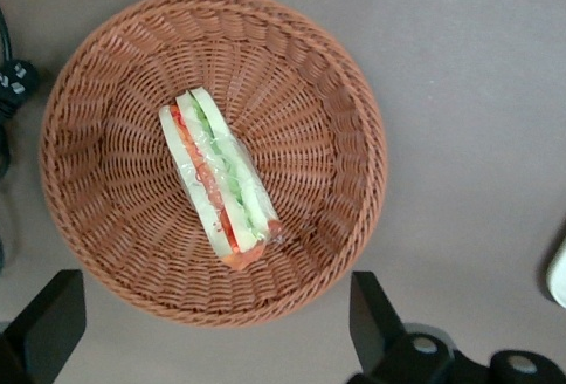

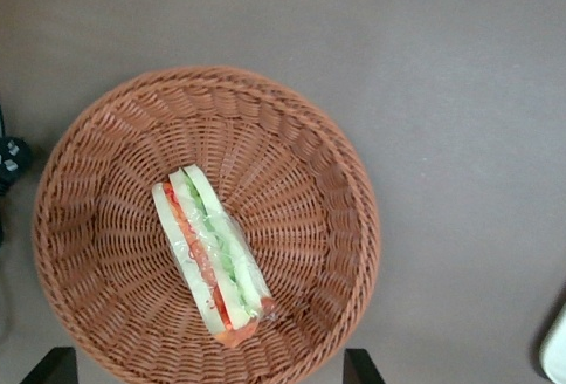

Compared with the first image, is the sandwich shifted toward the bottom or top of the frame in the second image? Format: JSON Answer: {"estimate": "bottom"}
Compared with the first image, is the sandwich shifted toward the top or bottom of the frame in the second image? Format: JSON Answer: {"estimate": "bottom"}
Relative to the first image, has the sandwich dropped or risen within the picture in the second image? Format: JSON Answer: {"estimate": "dropped"}
